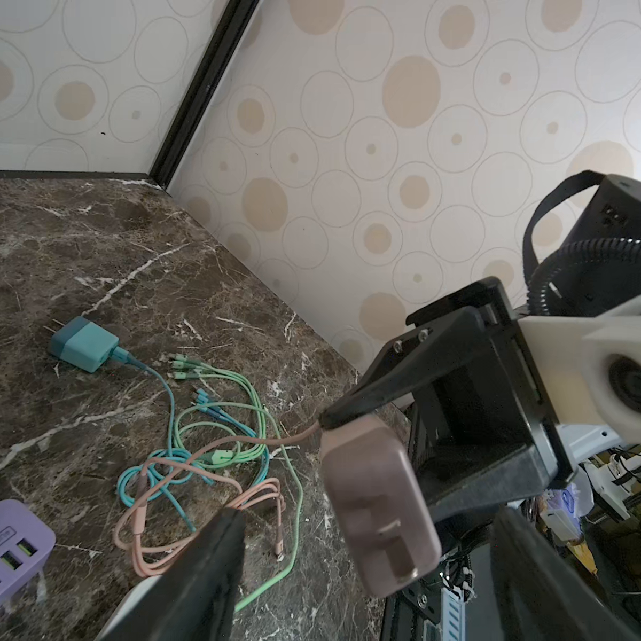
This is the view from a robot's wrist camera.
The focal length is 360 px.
With respect to the gripper, is the teal charger at (85, 346) located on the left or on the right?
=> left
How far is the teal charger at (85, 346) beyond where the jaws currently end, along the gripper axis? No need to be exact. Write numbers in words.
=> twenty-six centimetres
